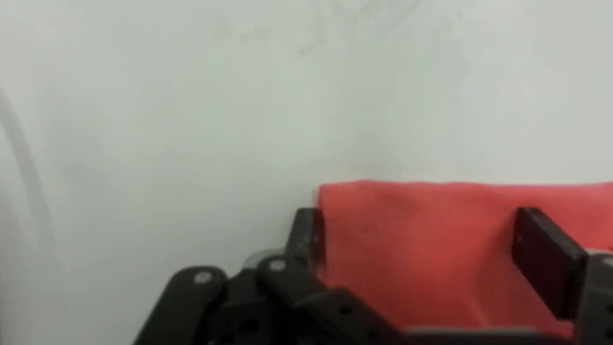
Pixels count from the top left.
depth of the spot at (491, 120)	16.2 centimetres
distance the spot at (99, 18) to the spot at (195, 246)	8.7 centimetres
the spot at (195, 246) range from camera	17.0 centimetres
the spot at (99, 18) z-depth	15.6 centimetres
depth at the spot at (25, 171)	16.5 centimetres
